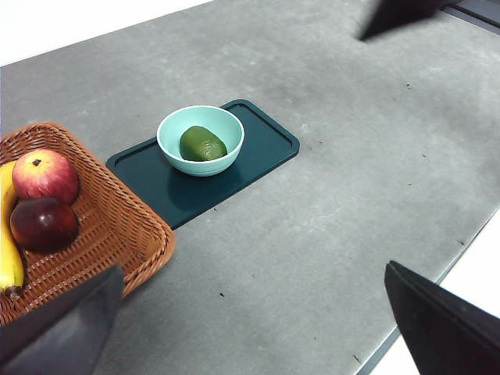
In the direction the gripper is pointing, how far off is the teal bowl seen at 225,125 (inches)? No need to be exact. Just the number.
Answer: 16
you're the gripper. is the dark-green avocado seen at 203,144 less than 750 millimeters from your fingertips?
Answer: yes
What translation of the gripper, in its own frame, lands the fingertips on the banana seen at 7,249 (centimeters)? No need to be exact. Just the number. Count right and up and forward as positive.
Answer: -27, -13, 23
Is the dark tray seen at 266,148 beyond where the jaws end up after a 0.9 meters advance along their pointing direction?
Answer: no
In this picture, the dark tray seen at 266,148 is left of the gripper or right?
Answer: right
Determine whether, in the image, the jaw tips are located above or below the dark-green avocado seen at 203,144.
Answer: below
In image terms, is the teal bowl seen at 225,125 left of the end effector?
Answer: yes
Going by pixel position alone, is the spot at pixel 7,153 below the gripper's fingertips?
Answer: no
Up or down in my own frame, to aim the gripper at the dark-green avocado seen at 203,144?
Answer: down
